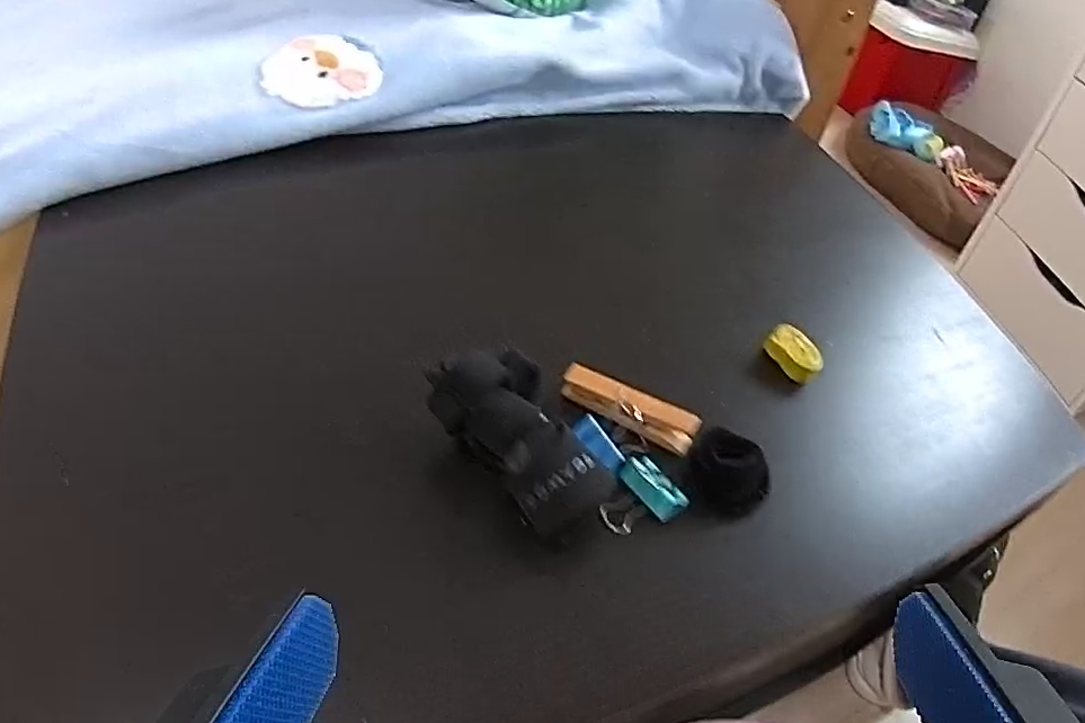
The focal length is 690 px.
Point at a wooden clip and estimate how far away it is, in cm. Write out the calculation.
Pixel: (631, 407)
Endpoints: (563, 380), (693, 438)
Size in the image = sqrt((693 - 563)^2 + (438 - 380)^2) = 142 px
Actual size: about 6.2 cm
Depth = focal length * actual size / size in the image = 690 * 6.2 / 142 = 30.1 cm
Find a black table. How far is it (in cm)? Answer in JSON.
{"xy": [338, 345], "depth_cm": 30.3}
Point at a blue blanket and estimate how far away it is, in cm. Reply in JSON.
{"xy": [158, 41], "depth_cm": 41.4}
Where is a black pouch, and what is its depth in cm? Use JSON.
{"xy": [524, 452], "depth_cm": 25.6}
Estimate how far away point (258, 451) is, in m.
0.259
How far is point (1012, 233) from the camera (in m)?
1.025
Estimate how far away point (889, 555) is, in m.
0.292
